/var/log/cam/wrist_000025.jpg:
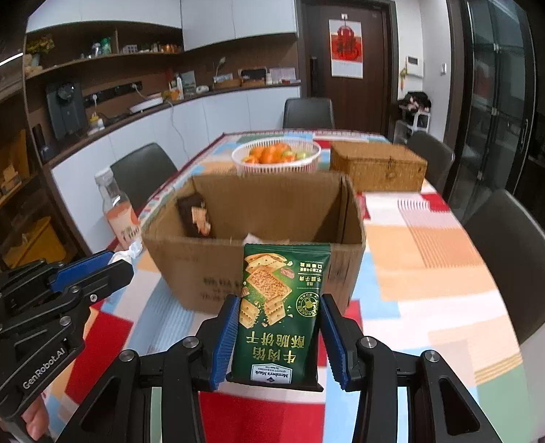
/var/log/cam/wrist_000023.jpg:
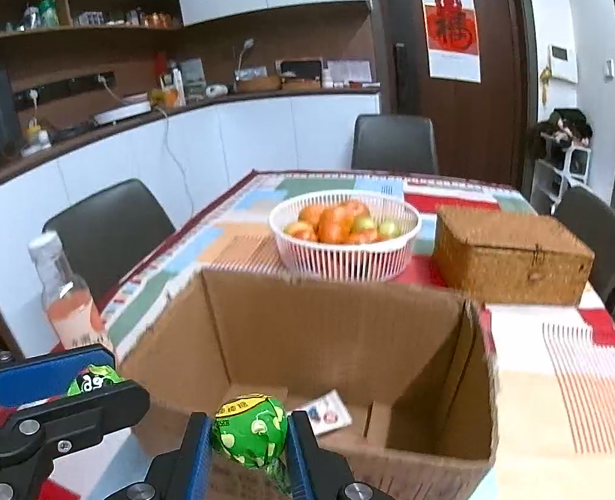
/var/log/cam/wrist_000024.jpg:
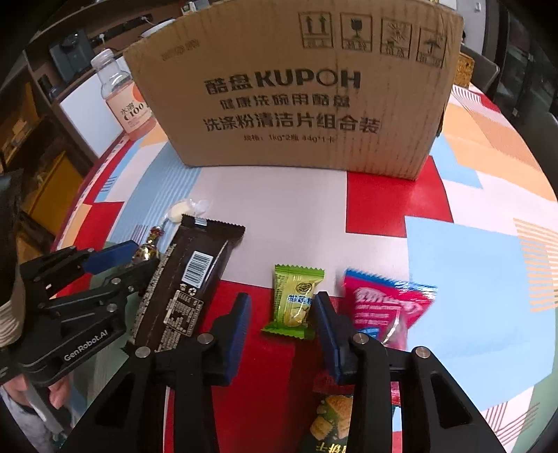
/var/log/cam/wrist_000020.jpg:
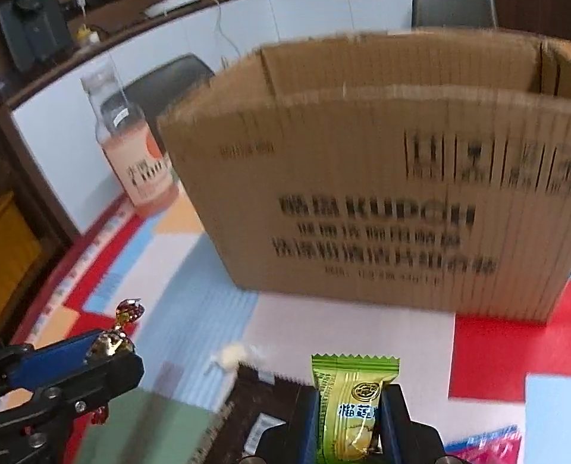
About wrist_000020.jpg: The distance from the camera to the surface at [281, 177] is 19.3 cm.
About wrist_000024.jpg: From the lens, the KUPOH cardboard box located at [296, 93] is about 11.7 cm away.
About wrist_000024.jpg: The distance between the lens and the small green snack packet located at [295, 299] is 12.3 cm.
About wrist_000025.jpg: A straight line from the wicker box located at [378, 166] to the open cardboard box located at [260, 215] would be 34.9 cm long.
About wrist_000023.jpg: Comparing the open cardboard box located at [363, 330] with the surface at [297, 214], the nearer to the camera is the open cardboard box located at [363, 330].
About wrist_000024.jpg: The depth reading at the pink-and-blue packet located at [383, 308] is 10.3 cm.
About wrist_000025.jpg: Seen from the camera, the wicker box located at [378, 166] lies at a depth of 50.9 cm.
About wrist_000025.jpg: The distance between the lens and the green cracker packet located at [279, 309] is 10.7 cm.
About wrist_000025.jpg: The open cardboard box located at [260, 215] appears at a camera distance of 35.8 cm.
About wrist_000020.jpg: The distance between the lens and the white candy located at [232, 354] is 23.9 cm.
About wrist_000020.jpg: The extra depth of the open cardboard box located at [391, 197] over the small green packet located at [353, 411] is 7.0 cm.
